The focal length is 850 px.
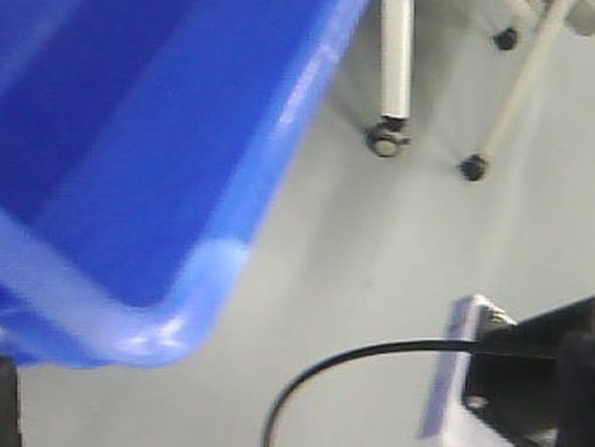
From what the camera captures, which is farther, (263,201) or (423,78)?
(423,78)

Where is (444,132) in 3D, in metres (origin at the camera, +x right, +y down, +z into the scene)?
(0.318, -0.198, 1.846)

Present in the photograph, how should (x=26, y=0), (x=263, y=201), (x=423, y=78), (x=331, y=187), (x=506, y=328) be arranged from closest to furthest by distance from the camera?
1. (x=263, y=201)
2. (x=26, y=0)
3. (x=506, y=328)
4. (x=331, y=187)
5. (x=423, y=78)

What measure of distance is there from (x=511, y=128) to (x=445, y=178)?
1.011ft

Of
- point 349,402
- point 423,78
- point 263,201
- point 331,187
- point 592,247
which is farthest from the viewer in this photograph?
point 592,247

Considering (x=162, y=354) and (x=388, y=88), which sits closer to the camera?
(x=162, y=354)

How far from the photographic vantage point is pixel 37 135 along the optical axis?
397 millimetres

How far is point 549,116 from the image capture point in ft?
6.951

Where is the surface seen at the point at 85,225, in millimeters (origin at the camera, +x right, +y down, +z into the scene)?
(-83, 1, 330)

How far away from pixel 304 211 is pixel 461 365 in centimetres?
98.7

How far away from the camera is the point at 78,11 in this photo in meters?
0.435

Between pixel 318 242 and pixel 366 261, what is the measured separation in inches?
4.55

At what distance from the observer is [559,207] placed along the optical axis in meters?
2.009

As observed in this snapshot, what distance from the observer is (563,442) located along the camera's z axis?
0.119 metres

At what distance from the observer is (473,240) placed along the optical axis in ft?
5.838

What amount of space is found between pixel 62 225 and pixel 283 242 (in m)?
1.110

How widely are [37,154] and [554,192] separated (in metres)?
1.782

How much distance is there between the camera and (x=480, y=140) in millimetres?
1917

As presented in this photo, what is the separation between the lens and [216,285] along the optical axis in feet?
0.744

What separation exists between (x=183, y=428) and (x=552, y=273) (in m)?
1.016

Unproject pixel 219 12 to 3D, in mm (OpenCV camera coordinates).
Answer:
(-40, -109, 439)

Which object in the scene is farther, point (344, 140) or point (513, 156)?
point (513, 156)

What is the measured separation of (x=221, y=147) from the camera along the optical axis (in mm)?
278
